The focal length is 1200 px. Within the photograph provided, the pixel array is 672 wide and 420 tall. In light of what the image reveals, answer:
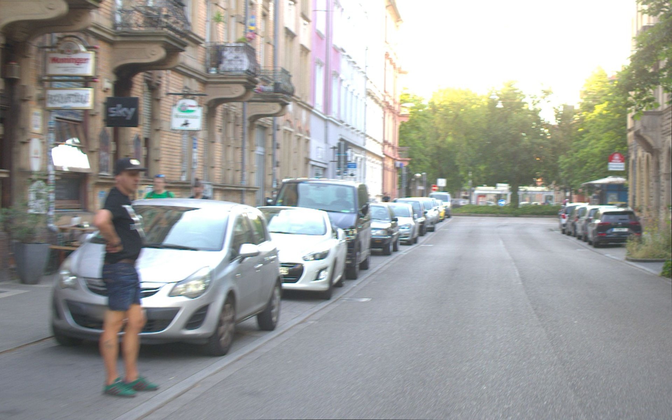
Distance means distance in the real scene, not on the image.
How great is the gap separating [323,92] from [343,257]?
107ft

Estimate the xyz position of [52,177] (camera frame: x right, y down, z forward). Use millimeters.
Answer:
(-4150, -411, 17702)

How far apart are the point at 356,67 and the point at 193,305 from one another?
51.6 meters

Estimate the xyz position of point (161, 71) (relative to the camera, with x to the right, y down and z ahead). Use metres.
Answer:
(-3.54, -2.74, 24.71)

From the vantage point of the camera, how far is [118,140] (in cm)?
2307

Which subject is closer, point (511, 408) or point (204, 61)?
point (511, 408)

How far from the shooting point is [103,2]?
61.3ft

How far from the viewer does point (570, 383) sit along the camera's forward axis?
10.4m

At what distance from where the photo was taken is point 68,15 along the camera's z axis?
17.7m

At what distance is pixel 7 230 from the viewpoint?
1761 cm

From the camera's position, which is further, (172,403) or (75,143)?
(75,143)

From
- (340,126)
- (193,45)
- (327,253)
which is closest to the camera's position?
(327,253)

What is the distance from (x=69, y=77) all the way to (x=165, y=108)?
7378 millimetres

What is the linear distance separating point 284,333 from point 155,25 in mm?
12984

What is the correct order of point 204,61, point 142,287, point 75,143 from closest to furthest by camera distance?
point 142,287 → point 75,143 → point 204,61

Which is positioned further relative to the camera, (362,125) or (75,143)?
(362,125)

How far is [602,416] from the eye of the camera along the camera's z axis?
8.73 metres

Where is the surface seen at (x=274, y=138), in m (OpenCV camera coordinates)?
(-2.03, -2.28, 40.73)

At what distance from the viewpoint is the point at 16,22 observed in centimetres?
1779

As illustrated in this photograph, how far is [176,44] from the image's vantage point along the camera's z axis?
76.2 feet

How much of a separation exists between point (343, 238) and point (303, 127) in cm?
2521

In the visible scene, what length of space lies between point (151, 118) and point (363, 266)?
19.2ft

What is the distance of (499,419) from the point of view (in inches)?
340
